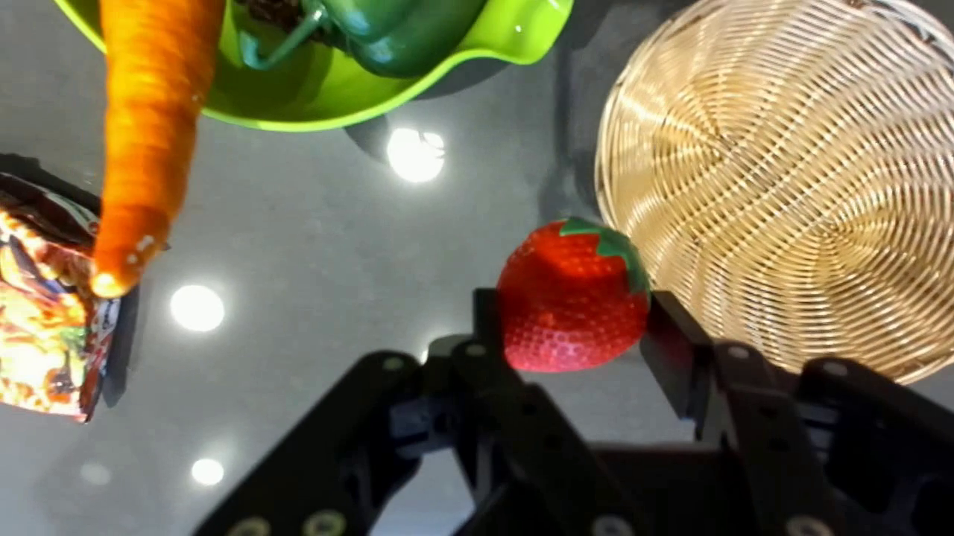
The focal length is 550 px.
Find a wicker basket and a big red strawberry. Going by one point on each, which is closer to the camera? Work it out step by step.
Wicker basket: at (776, 151), depth ≈ 29.0 cm
Big red strawberry: at (575, 281), depth ≈ 14.8 cm
Comparison: 14.8 < 29.0
Closer to the camera: big red strawberry
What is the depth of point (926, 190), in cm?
27.9
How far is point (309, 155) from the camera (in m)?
0.308
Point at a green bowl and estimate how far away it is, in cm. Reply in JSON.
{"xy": [316, 94], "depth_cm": 24.5}
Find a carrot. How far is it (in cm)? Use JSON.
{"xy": [160, 34], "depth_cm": 18.1}
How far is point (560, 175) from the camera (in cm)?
30.9
